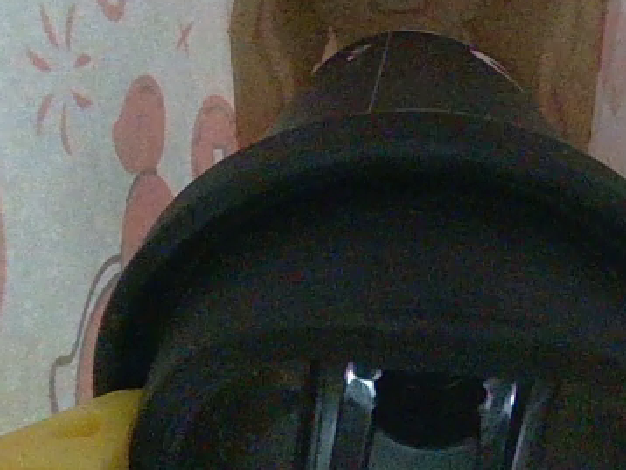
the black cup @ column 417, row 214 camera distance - 77 millimetres
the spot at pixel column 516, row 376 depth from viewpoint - 67 millimetres
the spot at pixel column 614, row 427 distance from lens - 73 millimetres
